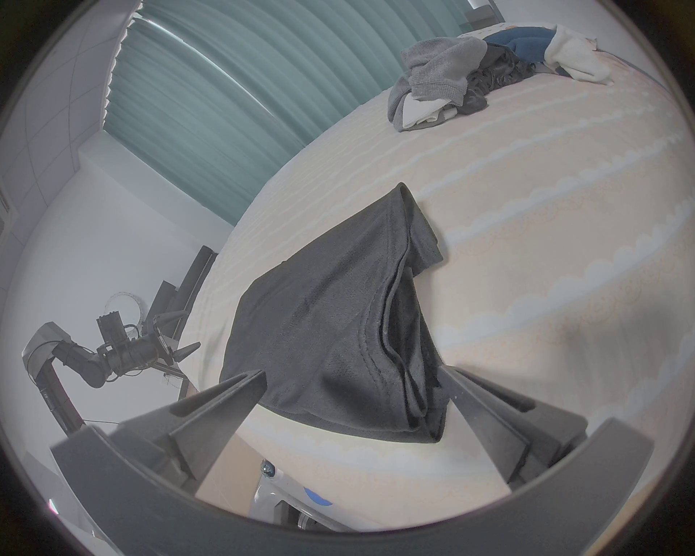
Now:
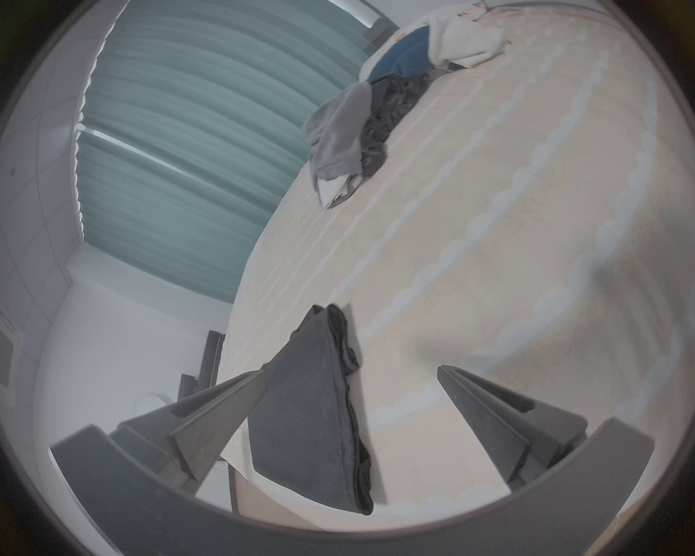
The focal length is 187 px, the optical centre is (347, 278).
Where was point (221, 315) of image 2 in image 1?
[220, 233]
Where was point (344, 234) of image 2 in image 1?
[429, 149]
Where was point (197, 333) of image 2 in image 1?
[189, 245]
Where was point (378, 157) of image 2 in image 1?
[482, 101]
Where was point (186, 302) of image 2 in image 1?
[189, 212]
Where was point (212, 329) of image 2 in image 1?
[206, 245]
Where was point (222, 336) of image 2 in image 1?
[214, 254]
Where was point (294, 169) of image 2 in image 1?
[346, 109]
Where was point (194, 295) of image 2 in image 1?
[199, 206]
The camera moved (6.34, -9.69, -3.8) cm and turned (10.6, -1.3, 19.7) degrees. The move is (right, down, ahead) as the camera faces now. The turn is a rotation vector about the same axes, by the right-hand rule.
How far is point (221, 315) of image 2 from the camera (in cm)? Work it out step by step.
In image 1: (220, 233)
Lens distortion: too large to triangulate
Depth ≈ 231.3 cm
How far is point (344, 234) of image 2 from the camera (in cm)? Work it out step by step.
In image 1: (429, 149)
Lens distortion: too large to triangulate
Depth ≈ 28.4 cm
